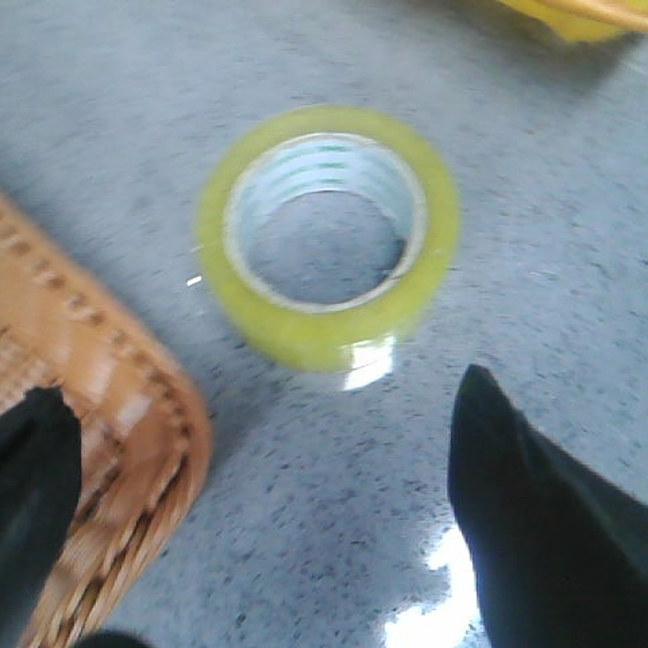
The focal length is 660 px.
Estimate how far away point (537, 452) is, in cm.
9.4
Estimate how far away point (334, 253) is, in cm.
32.1
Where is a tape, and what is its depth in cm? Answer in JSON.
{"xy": [311, 149], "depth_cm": 29.5}
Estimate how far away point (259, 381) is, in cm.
30.3
